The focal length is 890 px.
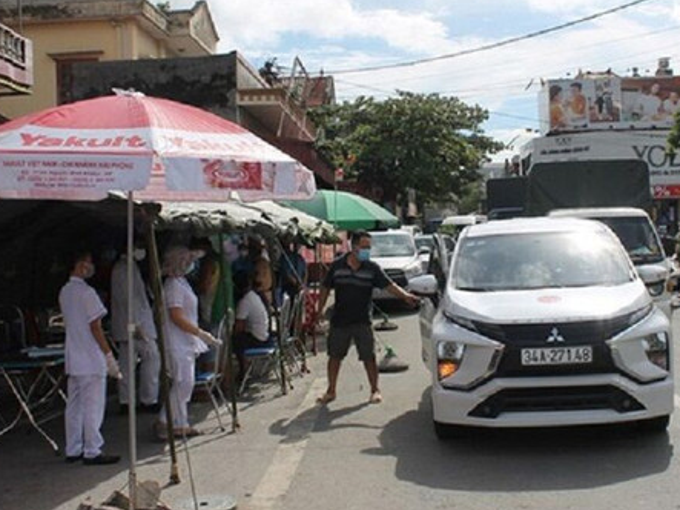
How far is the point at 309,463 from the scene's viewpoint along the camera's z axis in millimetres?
6716

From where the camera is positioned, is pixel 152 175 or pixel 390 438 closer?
pixel 152 175

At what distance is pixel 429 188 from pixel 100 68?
21344mm

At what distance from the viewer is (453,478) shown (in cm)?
602

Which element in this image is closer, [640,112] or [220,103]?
[220,103]

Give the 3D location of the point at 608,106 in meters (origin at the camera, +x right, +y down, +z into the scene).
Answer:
(21.29, -11.75, 69.11)

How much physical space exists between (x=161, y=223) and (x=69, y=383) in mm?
2190

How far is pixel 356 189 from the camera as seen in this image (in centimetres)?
4129

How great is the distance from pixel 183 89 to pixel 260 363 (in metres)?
11.8

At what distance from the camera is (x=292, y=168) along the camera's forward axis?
599 centimetres

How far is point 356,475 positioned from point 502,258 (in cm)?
248

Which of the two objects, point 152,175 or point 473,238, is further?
point 473,238

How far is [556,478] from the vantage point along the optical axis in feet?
19.2

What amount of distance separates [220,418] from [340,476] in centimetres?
238

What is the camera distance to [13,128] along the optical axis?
17.8ft

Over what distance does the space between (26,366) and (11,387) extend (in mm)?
324

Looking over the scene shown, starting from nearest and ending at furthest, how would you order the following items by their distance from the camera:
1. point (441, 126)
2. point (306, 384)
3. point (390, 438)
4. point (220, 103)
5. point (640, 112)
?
point (390, 438), point (306, 384), point (220, 103), point (441, 126), point (640, 112)

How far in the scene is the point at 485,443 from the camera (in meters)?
6.89

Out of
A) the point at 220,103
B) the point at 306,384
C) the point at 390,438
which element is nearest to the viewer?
the point at 390,438

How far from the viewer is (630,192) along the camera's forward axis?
17781 mm

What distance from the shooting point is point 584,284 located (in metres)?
7.23

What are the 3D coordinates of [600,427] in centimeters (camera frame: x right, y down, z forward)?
(212, 140, 712)

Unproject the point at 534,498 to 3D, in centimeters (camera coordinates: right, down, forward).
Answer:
(121, 151, 546)
